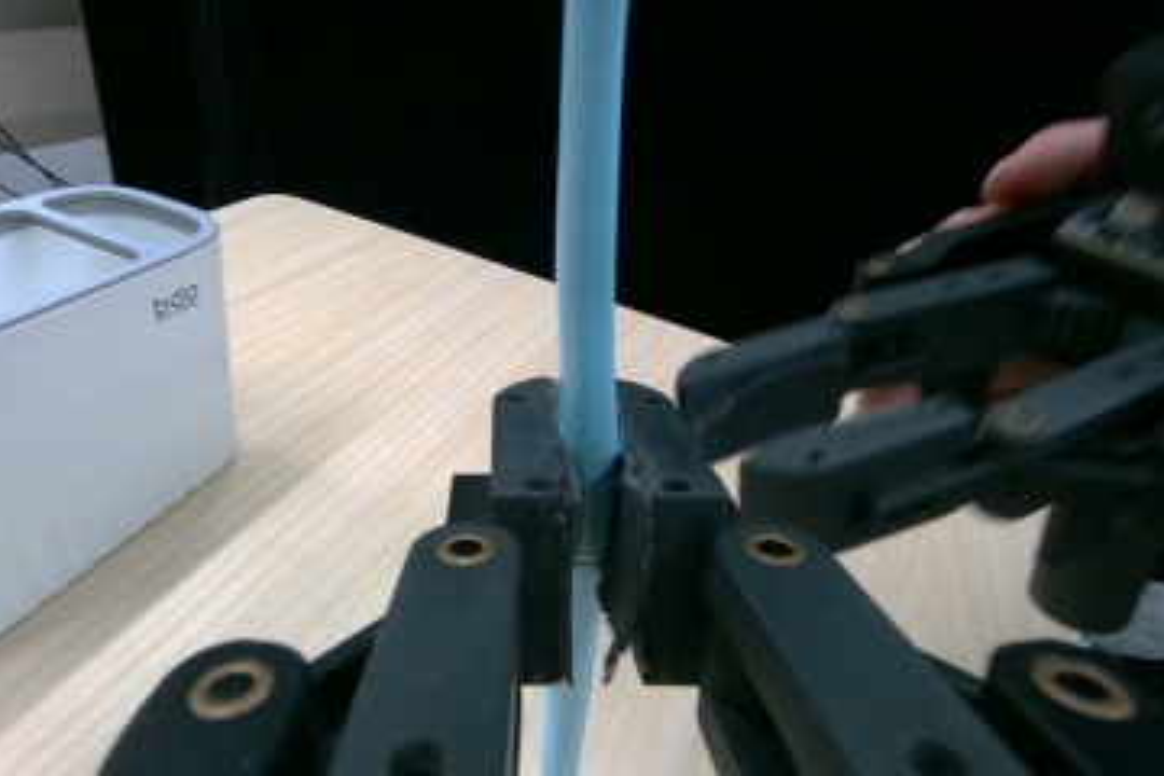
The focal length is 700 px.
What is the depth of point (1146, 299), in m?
0.135
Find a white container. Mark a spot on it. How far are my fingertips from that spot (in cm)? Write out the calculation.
Where the fingertips would meet: pixel (580, 434), depth ≈ 11.4 cm
White container: pixel (37, 415), depth ≈ 21.5 cm
Forward = object depth - fingertip depth = 21.5 - 11.4 = 10.1 cm
Right of the fingertips ≈ -15.9 cm
Down from the fingertips ≈ 0.1 cm
Distance = sqrt(forward^2 + right^2 + down^2) = sqrt(10.1^2 + (-15.9)^2 + 0.1^2) = 18.8 cm
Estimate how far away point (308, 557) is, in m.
0.282
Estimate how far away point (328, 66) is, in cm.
96.4
